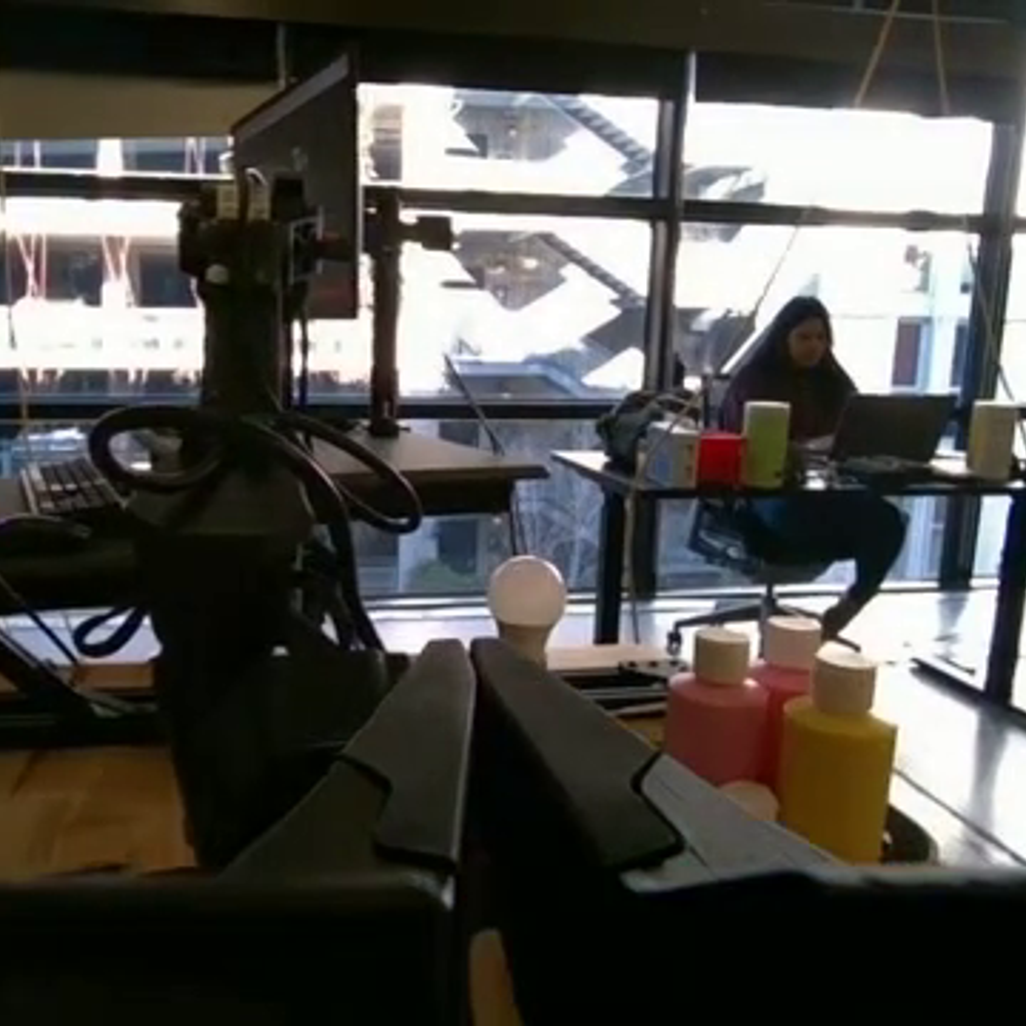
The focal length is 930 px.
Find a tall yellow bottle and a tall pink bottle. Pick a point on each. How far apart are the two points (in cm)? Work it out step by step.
Tall yellow bottle: pixel (836, 739), depth ≈ 41.8 cm
Tall pink bottle: pixel (713, 699), depth ≈ 45.3 cm
Gap in the image plane ≈ 4.6 cm
Depth gap = 45.3 - 41.8 = 3.5 cm
Straight-line distance = √(gap in the image plane² + depth gap²) = √(4.6² + 3.5²) = 5.8 cm
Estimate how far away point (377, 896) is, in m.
0.04
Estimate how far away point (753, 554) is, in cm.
303.6
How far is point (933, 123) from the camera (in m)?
3.69
